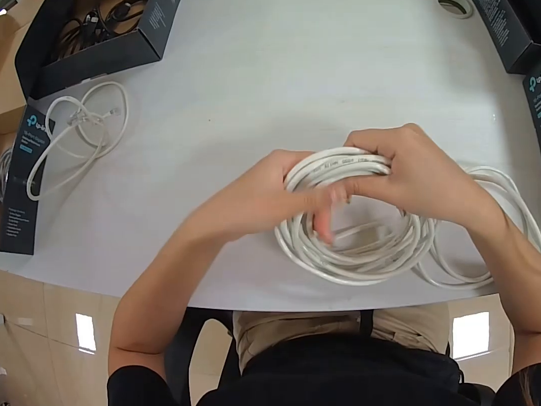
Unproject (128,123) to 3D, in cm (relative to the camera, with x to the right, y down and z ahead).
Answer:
(-20.3, -10.7, 38.9)

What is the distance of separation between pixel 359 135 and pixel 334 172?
3.7 centimetres

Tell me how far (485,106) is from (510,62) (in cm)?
8.6

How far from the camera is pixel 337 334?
0.434 meters

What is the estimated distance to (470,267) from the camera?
0.285m

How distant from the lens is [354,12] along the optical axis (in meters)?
0.372

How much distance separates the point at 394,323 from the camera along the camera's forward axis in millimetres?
458

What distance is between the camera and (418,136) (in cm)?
21.0

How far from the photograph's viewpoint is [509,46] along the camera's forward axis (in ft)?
0.941

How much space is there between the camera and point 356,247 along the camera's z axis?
30.9 cm

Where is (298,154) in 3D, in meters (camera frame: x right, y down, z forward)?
(0.022, -0.039, 0.246)

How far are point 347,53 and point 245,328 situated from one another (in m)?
0.470

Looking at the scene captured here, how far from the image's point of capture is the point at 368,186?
22.6 cm

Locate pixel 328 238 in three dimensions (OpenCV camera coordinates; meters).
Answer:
(0.048, 0.030, 0.251)

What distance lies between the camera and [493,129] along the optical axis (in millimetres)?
310
